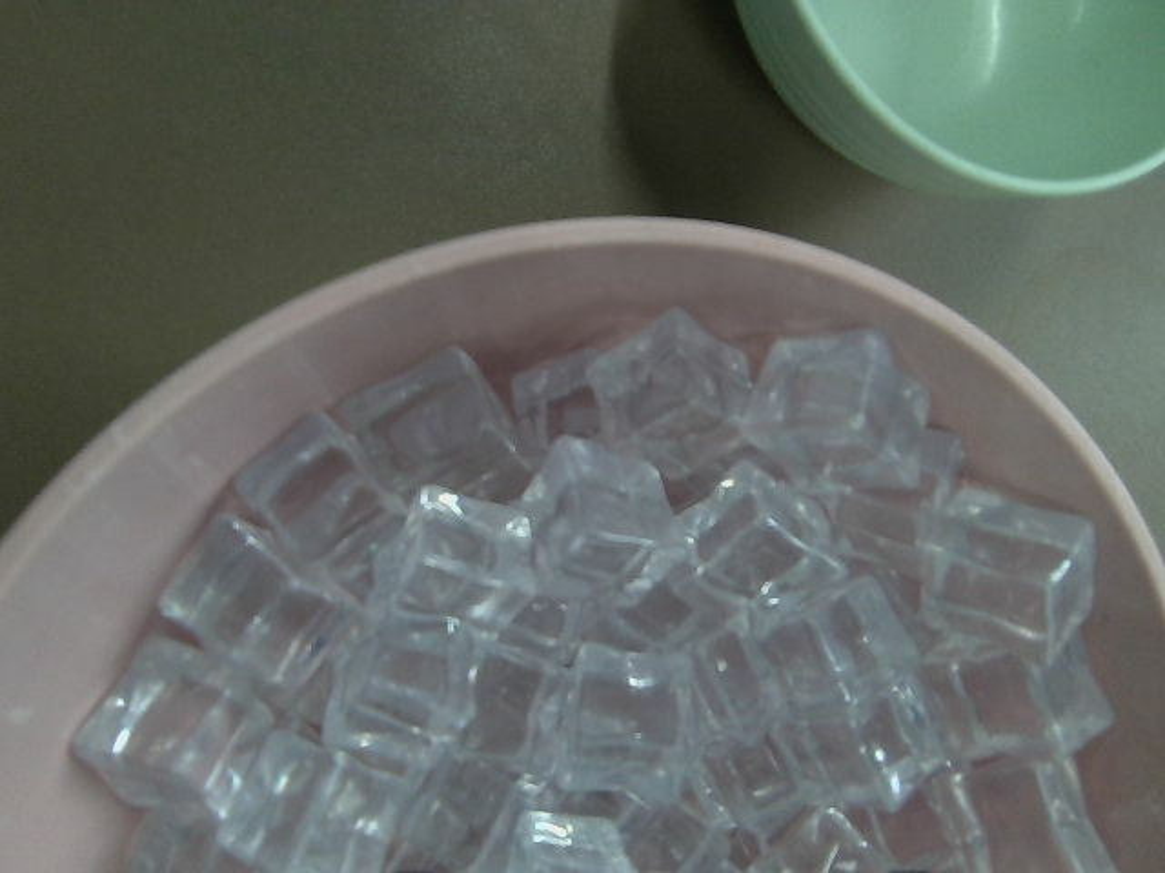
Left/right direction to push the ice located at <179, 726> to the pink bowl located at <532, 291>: right.
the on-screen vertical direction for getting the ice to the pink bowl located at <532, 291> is up
